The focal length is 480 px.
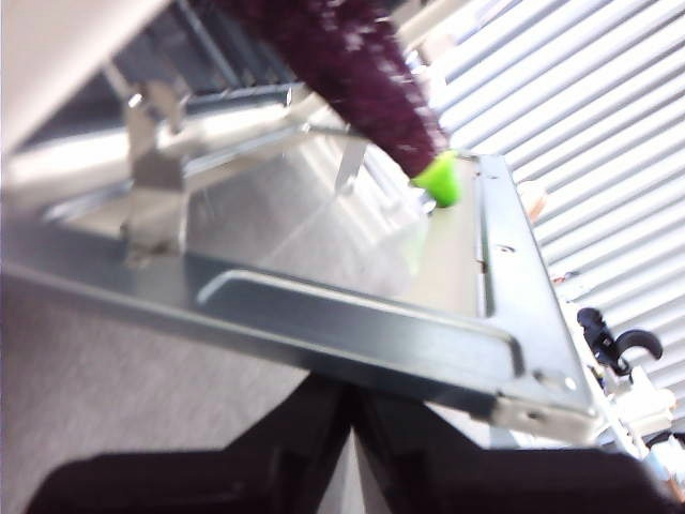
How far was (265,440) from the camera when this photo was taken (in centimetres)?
8.1

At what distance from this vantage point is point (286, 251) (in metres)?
0.359

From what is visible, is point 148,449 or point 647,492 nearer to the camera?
point 647,492

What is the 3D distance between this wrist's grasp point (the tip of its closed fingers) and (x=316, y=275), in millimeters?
259

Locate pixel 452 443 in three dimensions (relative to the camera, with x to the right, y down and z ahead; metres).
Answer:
(0.016, 0.030, 0.078)

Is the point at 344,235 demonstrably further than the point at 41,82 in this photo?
Yes

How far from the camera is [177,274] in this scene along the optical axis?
0.359 feet

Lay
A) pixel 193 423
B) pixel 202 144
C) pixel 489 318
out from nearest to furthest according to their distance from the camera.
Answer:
pixel 489 318 < pixel 193 423 < pixel 202 144

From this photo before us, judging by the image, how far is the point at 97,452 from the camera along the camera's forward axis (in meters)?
0.176

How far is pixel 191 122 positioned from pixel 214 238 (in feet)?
0.221

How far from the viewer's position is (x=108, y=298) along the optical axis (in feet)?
0.327

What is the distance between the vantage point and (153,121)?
13.6 centimetres

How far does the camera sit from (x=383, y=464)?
0.080 m

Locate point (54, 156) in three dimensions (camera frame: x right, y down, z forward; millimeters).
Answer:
(-109, -37, 179)

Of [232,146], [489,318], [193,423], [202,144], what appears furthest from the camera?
[232,146]

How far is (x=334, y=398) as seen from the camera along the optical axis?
3.80 inches

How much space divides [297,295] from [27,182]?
118 millimetres

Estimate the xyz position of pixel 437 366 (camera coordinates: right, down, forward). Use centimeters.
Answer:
(1.7, 2.1, 9.4)

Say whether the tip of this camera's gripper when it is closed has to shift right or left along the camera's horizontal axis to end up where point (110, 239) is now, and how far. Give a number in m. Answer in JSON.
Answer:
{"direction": "left", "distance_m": 0.060}

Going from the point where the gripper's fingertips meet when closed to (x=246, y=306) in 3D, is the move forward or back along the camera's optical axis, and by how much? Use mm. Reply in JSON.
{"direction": "back", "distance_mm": 21}

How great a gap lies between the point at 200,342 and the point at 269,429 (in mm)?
26

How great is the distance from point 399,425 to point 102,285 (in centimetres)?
6.7

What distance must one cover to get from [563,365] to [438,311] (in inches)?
1.09

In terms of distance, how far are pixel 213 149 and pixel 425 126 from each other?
0.413 feet

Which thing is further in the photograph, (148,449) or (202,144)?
(202,144)

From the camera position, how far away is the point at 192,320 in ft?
0.319

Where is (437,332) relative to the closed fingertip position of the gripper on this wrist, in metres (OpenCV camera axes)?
(0.018, -0.014, -0.019)
